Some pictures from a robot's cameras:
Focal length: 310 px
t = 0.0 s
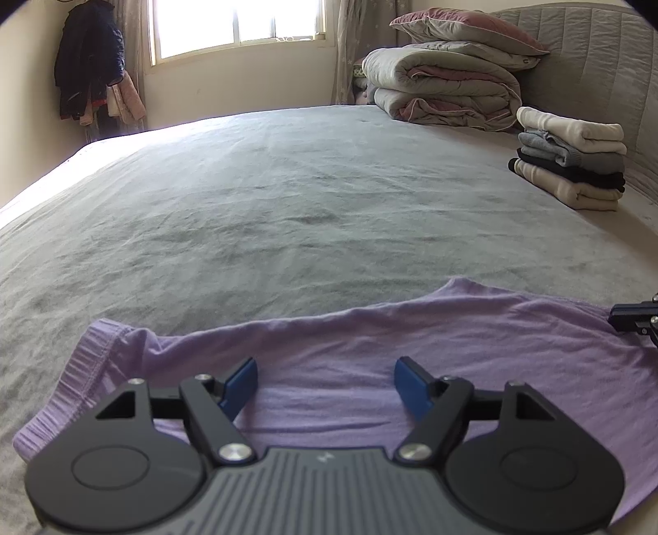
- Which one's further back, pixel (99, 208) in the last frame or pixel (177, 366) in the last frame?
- pixel (99, 208) in the last frame
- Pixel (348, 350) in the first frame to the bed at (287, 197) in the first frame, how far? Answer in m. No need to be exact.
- approximately 0.24 metres
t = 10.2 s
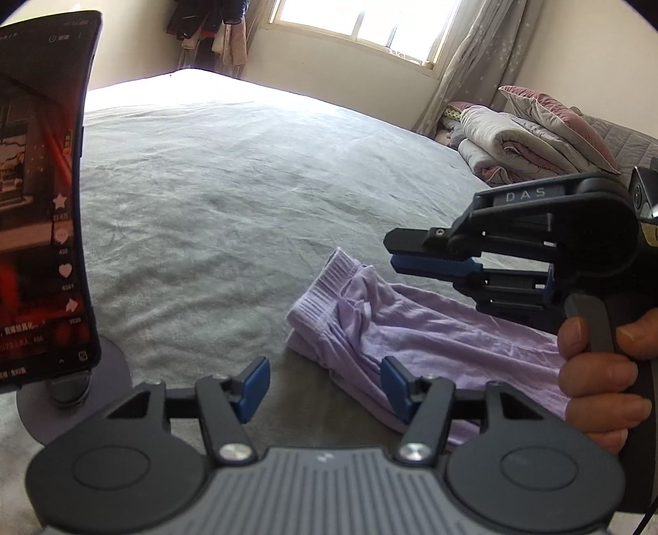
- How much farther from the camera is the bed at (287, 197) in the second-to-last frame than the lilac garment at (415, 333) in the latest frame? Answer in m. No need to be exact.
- 0.13 metres
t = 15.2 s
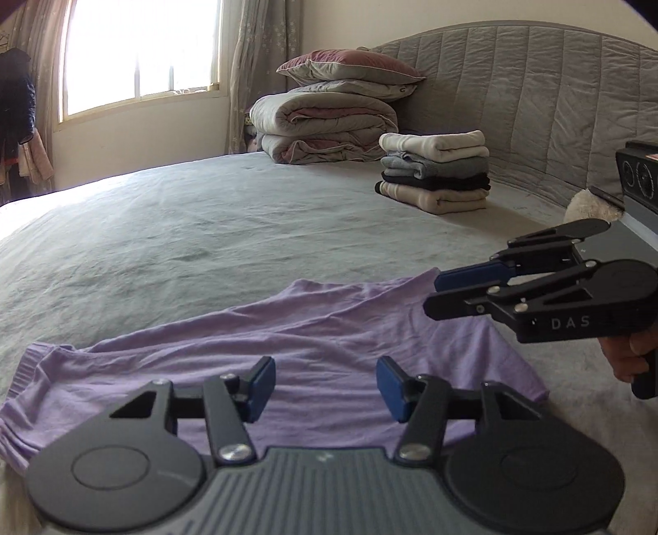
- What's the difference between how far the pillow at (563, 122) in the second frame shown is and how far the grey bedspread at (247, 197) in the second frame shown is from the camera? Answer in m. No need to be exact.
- approximately 0.41 metres
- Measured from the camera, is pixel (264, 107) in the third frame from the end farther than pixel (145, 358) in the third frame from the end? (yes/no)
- yes
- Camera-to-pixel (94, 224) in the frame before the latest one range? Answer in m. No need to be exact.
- approximately 0.23 metres
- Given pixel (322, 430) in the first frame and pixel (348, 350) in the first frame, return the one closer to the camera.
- pixel (322, 430) in the first frame
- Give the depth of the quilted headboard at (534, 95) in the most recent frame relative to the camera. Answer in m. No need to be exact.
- approximately 0.64 metres
